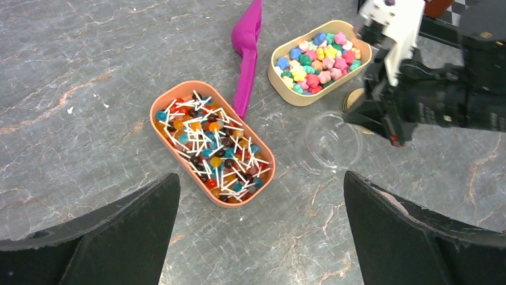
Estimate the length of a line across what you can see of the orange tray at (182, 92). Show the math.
True size ≈ 10.5 cm
Edges: (183, 166), (240, 118)
Apparent size = √((240 − 183)² + (166 − 118)²) = 75 px
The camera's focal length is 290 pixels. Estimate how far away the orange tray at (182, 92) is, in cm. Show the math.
Depth = focal length × true size / apparent size = 290 × 10.5 / 75 = 40.6 cm
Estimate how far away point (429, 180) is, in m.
0.481
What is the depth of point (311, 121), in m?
0.476
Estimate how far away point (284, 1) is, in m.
0.557
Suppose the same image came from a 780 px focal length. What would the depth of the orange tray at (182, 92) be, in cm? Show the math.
Depth = focal length × true size / apparent size = 780 × 10.5 / 75 = 109.2 cm
